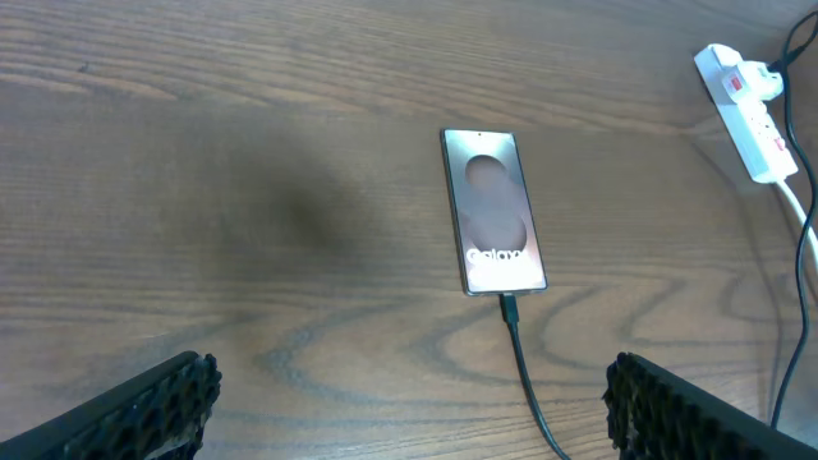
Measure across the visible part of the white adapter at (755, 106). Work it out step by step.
Real span ≈ 19.4 cm
Opposite edges: (725, 46), (789, 174)
Span in the image = √((789 - 725)² + (174 - 46)²) = 143 px
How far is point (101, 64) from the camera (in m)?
0.33
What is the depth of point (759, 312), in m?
0.44
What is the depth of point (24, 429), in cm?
23.5
